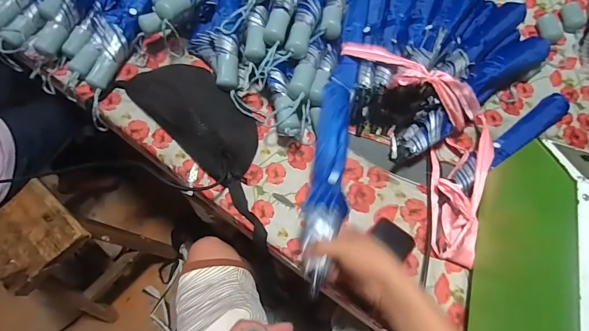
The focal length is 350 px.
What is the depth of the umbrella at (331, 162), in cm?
51.1
